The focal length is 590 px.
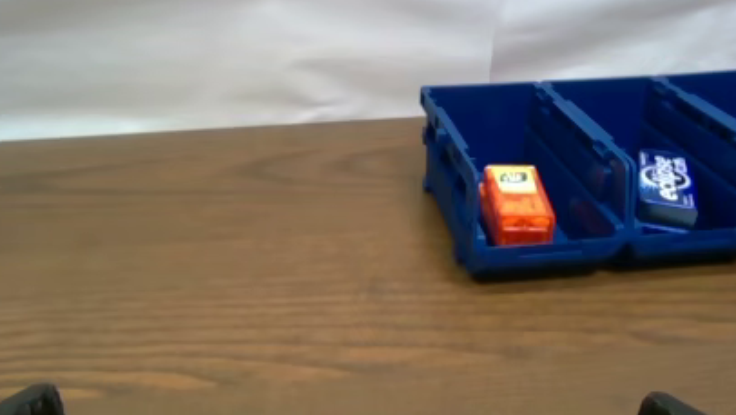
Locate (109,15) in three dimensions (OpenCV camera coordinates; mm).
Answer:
(-245, -182, 542)

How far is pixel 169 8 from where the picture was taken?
54.3 centimetres

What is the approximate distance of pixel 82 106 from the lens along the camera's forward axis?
585 millimetres

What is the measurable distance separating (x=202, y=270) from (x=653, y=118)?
0.375 m

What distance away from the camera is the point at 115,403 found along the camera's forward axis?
1.011 feet

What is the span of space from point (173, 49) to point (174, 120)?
0.074 meters

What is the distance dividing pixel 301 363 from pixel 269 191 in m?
0.202

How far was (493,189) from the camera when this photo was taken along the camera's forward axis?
404 millimetres

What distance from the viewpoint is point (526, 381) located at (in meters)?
0.324

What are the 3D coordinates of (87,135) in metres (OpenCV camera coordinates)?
(-0.294, -0.076, 0.601)

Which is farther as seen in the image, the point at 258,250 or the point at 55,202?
the point at 55,202

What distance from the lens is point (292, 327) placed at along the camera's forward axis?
361 millimetres

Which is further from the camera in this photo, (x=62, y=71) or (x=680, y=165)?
(x=62, y=71)

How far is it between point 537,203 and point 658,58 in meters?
0.341

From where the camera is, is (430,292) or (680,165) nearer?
(430,292)

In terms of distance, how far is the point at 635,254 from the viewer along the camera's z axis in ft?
1.261

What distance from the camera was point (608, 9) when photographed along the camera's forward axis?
59.1cm

